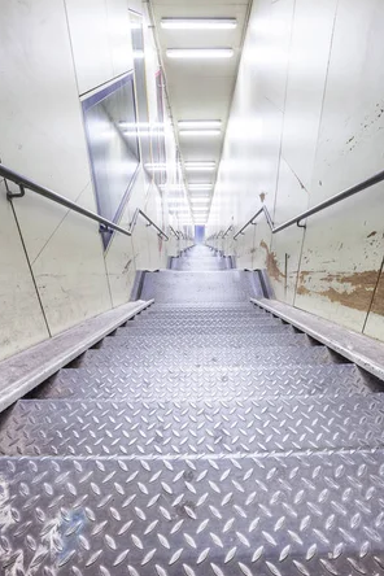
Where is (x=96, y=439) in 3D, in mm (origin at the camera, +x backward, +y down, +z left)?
(-1083, 518, 326)

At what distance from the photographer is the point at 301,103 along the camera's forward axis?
305cm

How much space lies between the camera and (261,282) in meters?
4.50

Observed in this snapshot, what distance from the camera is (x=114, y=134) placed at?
3.77 metres

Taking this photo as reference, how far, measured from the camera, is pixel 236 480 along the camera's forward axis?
84cm

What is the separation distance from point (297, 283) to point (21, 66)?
291 centimetres

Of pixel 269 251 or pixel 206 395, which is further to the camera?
pixel 269 251

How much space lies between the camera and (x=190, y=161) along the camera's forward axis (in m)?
14.1

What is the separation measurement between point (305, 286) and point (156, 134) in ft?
18.8

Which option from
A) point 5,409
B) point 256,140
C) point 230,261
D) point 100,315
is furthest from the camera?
point 230,261

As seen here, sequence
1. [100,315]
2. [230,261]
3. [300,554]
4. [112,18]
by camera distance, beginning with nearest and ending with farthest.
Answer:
[300,554]
[100,315]
[112,18]
[230,261]

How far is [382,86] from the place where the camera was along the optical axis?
173 cm

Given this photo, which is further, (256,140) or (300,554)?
(256,140)

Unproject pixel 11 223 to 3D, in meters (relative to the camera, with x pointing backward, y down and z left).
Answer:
(-1.77, -0.38, 1.04)

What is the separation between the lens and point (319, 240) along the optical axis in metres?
2.65

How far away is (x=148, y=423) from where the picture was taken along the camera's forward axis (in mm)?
1145

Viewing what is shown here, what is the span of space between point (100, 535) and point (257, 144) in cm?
592

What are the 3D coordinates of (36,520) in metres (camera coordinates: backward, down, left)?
(-0.76, 0.55, 0.36)

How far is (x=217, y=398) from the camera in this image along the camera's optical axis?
130cm

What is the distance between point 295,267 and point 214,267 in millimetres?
5753

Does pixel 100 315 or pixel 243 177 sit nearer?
pixel 100 315

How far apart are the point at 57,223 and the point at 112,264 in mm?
1273

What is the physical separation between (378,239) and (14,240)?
2.23 m
